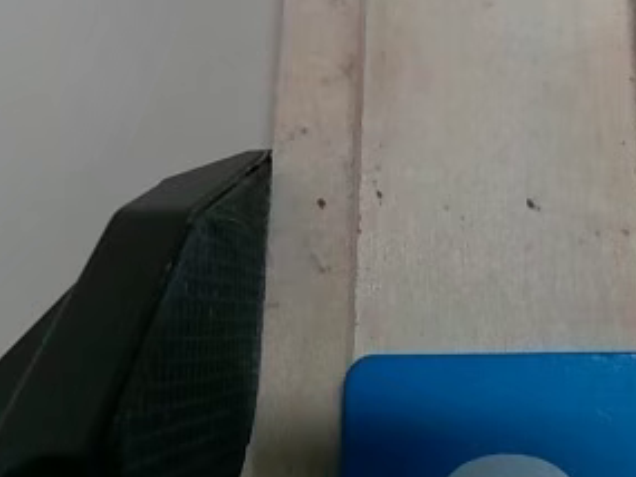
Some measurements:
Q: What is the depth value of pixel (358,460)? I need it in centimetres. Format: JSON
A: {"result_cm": 9.0}
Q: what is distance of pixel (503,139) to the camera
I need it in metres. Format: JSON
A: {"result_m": 0.099}
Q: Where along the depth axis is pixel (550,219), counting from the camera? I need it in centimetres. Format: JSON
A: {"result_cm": 9.6}
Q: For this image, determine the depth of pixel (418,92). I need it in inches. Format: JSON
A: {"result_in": 4.0}
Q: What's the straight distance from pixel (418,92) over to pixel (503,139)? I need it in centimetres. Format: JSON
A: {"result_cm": 1.2}
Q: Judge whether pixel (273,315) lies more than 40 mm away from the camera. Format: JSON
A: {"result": true}
